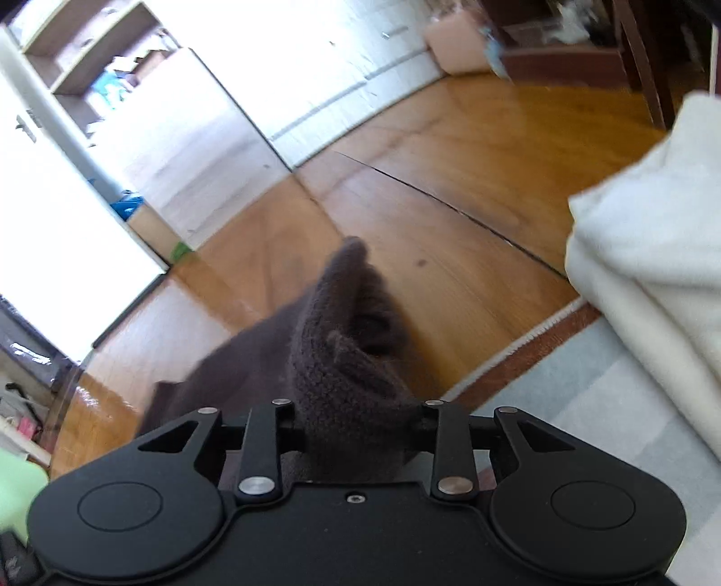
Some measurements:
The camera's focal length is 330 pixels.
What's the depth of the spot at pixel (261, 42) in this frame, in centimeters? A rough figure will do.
Somewhere near 79 centimeters.
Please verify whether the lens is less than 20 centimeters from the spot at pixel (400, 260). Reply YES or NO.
NO.
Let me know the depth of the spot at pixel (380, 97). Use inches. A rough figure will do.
Roughly 38 inches.
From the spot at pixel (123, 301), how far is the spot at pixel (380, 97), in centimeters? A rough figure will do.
Approximately 124 centimeters.
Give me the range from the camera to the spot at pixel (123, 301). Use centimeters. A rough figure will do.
It's 114 centimeters away.
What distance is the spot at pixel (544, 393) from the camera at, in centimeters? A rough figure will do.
17 centimeters.
